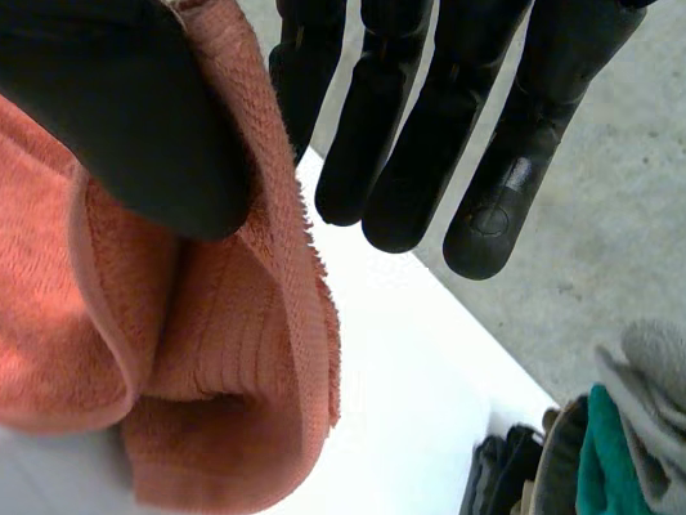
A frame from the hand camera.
### The spot at [140, 412] — depth?
8.0 in

### the spot at [346, 243] vs the spot at [496, 449], which is further away
the spot at [346, 243]

### What distance separates the spot at [682, 390] from the camera?
10.2 in

### So how far away from us is the spot at [493, 116] in this picture?
23.9 in

### How far into the scene is the spot at [543, 236], counting from the camera?
24.2 in

### Is distance camera to the spot at [550, 184] smaller than 13 in?
no

### In the actual world, the spot at [550, 184] is how far from the spot at [140, 412]?
21.1 in

